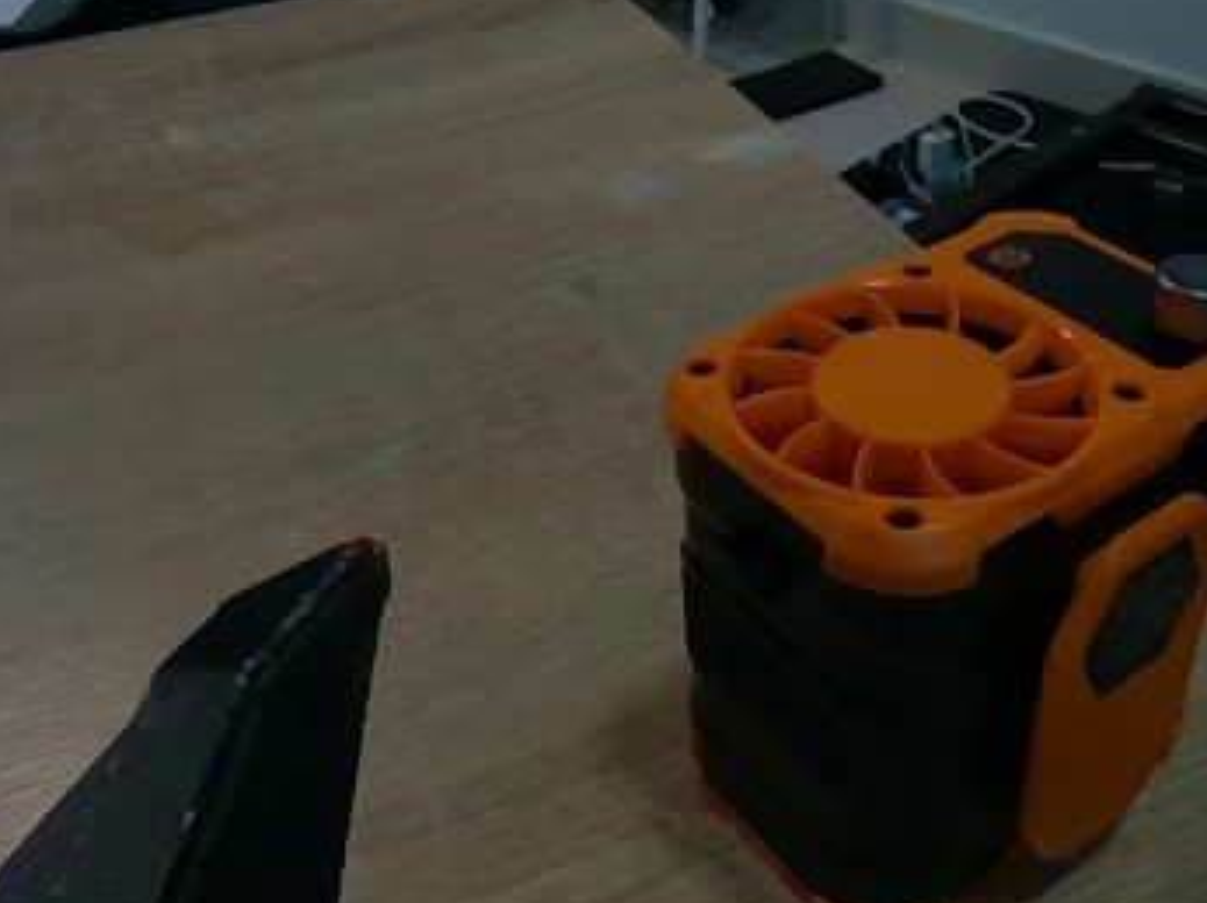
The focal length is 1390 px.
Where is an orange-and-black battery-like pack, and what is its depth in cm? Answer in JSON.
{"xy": [961, 458], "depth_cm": 18.0}
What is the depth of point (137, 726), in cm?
7.9
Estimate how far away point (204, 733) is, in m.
0.077
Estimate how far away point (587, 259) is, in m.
0.380
